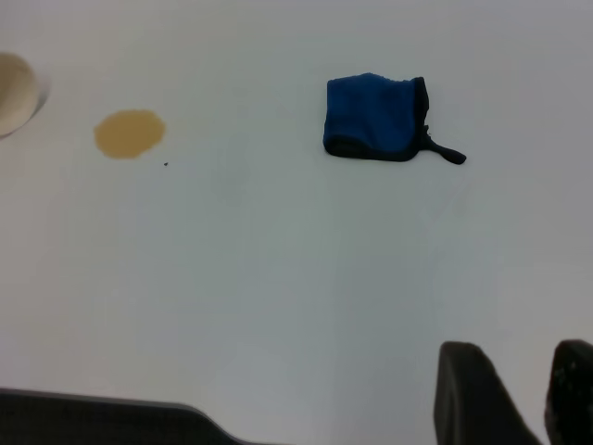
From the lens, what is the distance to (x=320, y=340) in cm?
49.9

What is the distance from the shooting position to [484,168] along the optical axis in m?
0.59

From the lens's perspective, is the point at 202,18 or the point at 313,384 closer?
the point at 313,384

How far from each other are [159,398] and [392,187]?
0.30 m

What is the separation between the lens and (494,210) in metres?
0.57

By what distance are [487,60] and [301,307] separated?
0.39 meters

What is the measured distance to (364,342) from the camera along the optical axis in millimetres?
498

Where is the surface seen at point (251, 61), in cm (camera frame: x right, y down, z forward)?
(-4.8, -19.8, 67.7)

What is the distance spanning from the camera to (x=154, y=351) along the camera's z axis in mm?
496

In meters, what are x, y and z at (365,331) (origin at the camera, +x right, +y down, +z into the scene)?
(0.066, 0.093, 0.503)

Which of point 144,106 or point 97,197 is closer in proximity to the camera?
point 97,197

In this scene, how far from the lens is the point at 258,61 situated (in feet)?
2.22

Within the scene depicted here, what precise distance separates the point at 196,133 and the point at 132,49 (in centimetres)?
15.8

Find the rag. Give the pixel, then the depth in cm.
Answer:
[374,119], 61.2 cm

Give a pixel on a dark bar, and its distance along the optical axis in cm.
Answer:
(93, 419), 47.6 cm

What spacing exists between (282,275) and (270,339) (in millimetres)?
63

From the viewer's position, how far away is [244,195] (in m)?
0.58

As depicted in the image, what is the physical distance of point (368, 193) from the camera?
579mm

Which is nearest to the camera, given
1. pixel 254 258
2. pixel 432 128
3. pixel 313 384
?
pixel 313 384
